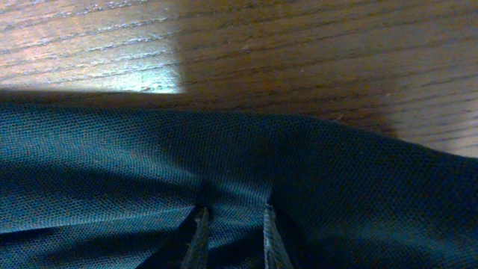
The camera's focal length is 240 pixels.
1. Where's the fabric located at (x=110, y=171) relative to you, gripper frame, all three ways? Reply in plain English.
That's 4.5 cm to the left, 2.3 cm up and 0.0 cm back.
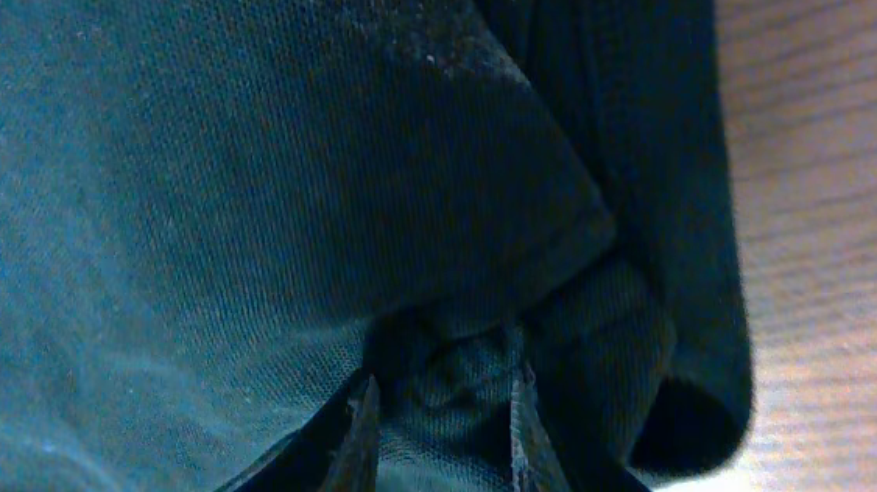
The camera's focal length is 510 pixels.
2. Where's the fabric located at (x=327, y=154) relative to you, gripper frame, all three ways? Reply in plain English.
That's 1.8 cm to the left, 4.8 cm up and 0.5 cm forward.
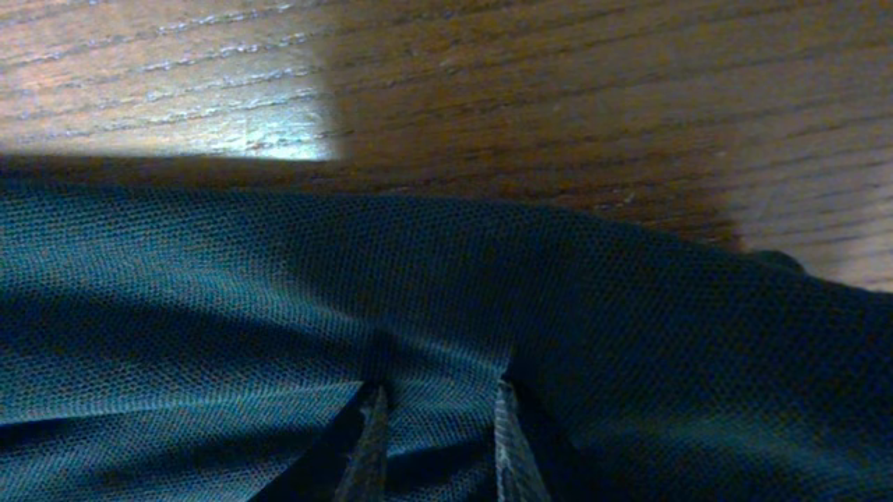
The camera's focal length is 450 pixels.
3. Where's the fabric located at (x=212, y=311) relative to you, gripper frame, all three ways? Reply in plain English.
That's 4.3 cm to the left, 2.5 cm up and 0.1 cm forward.
